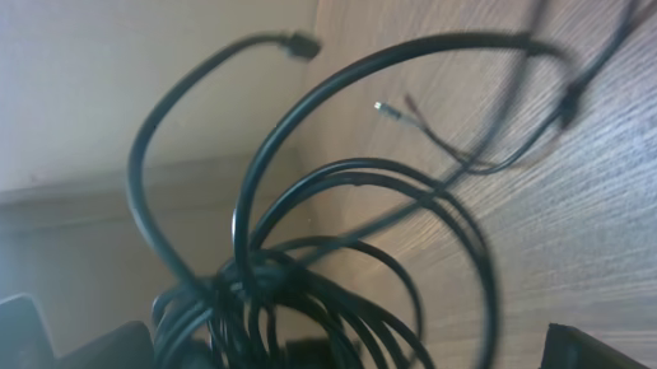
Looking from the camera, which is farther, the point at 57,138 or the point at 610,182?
the point at 57,138

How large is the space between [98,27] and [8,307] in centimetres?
52.8

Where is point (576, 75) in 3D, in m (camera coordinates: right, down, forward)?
(0.112, -0.049, 0.180)

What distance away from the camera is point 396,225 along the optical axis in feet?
1.425

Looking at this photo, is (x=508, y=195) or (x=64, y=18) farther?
(x=64, y=18)

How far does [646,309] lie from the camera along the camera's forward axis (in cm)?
16.2

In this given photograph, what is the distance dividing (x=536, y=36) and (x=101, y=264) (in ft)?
3.073

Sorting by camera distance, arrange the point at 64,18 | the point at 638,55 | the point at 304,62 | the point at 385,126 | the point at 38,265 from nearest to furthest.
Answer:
1. the point at 638,55
2. the point at 385,126
3. the point at 64,18
4. the point at 304,62
5. the point at 38,265

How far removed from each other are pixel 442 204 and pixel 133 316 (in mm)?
771

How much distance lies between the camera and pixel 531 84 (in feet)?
0.685

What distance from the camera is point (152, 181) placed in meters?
0.940

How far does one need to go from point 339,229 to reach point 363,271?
0.116m

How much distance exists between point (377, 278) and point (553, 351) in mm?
448

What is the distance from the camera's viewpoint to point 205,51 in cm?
64.9

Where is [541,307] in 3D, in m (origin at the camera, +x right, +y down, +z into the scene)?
(0.122, 0.070, 0.227)

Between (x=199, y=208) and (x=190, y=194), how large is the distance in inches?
1.49

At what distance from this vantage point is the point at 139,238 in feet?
3.000

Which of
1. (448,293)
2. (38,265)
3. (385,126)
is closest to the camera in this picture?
(448,293)

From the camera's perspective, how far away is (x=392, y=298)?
483mm

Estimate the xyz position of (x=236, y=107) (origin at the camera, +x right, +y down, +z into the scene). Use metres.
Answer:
(-0.174, -0.146, 0.801)

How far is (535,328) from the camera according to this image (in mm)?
235

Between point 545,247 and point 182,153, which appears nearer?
point 545,247

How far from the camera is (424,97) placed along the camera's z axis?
0.325 meters
